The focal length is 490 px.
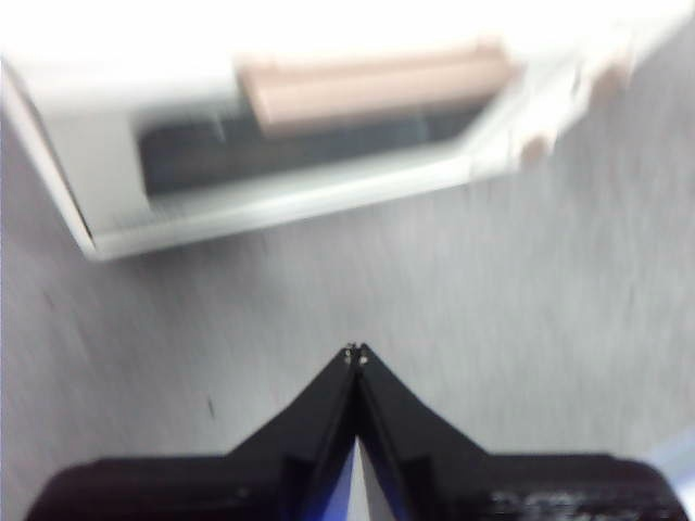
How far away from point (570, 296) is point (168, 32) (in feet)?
1.310

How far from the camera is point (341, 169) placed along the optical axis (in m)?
0.337

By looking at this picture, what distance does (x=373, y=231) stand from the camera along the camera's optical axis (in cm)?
41.9

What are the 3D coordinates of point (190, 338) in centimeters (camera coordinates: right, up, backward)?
(-11.5, -5.4, -34.3)

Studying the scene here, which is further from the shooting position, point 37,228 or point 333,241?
point 333,241

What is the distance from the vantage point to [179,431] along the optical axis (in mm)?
320

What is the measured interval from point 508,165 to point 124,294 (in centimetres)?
32.3

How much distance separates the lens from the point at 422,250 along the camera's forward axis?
42.7 centimetres

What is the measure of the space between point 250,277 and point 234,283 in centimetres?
1.3

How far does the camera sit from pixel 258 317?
0.363 meters

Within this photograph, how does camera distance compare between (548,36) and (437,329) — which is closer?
(548,36)

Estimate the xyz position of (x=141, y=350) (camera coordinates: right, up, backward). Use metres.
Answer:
(-0.143, -0.060, -0.331)

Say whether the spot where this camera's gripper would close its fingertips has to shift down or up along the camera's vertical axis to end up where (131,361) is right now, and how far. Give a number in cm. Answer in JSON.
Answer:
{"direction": "down", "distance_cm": 3.7}

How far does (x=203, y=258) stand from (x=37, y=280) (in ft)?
0.348

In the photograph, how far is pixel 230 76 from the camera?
0.209 meters

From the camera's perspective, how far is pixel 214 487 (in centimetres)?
5.3

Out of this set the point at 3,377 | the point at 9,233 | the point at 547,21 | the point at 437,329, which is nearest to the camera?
the point at 547,21

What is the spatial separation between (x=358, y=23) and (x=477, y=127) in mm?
166

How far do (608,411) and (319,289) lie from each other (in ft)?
0.882

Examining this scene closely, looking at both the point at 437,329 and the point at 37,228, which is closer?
the point at 37,228

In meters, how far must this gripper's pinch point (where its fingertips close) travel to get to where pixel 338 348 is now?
0.252

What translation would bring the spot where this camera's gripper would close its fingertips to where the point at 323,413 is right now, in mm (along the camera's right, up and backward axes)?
(-7, 1, 31)

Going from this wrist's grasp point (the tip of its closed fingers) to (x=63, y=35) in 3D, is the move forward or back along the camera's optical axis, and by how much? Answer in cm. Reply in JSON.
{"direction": "forward", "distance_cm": 4.5}

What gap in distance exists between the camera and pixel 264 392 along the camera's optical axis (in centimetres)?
34.5

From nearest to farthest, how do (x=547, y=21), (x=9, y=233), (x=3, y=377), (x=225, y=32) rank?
(x=225, y=32), (x=547, y=21), (x=3, y=377), (x=9, y=233)

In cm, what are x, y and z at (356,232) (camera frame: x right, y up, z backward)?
(0.1, 2.4, -41.4)

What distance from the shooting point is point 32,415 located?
300mm
